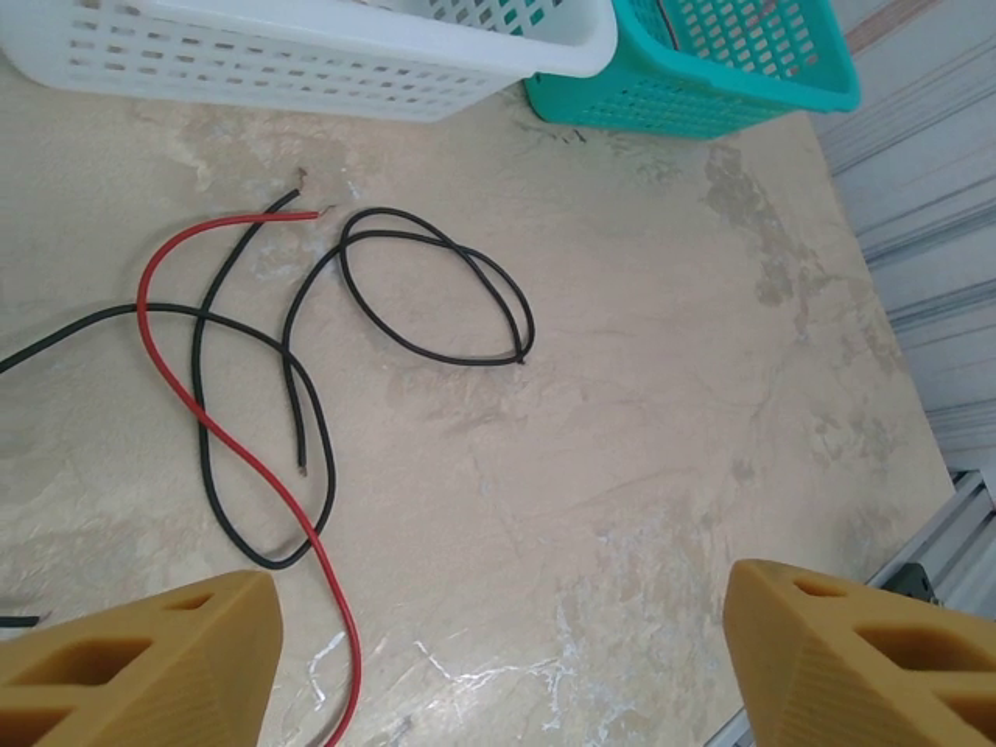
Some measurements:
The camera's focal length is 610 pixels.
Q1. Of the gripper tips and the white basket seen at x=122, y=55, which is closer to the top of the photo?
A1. The white basket seen at x=122, y=55 is nearer the top of the photo than the gripper tips.

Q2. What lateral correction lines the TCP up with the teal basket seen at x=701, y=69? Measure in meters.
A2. I'd say 0.11 m to the right.

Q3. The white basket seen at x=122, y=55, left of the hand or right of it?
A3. My answer: left.

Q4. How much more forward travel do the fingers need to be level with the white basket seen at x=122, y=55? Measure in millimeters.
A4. Looks like 171 mm.

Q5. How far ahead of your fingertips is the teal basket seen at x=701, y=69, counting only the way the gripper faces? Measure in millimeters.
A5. 282 mm forward.

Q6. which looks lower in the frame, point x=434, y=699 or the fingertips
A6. Point x=434, y=699 is lower in the frame.

